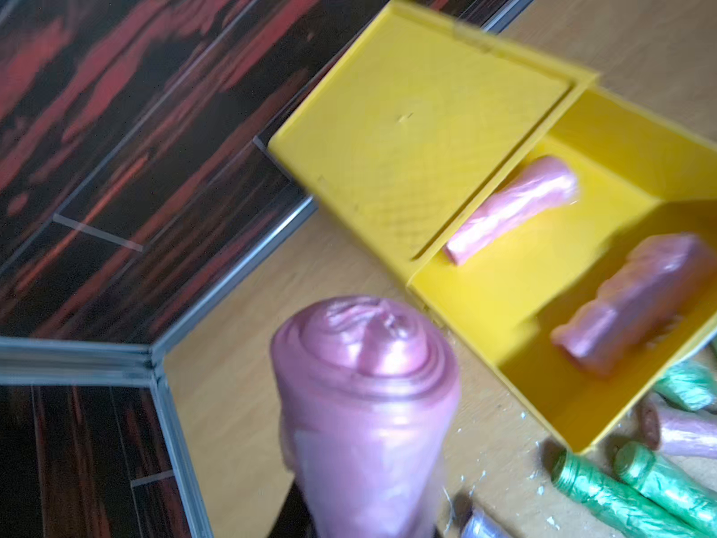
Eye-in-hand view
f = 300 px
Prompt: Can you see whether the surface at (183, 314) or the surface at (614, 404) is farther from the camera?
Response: surface at (183, 314)

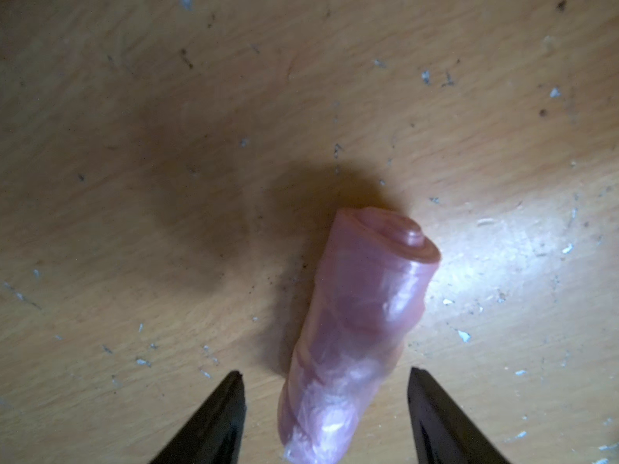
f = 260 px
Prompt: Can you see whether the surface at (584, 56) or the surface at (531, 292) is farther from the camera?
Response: surface at (531, 292)

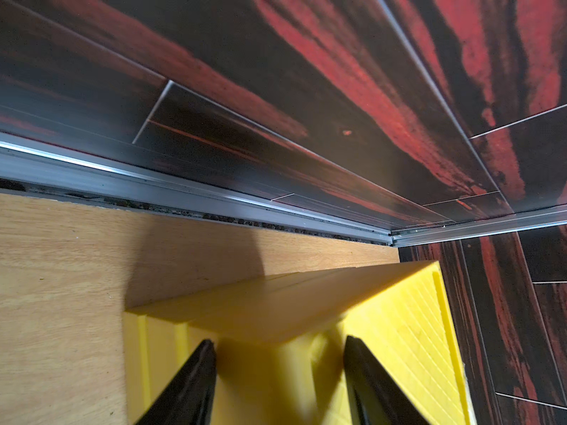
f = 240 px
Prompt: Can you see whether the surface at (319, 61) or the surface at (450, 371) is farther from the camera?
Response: surface at (450, 371)

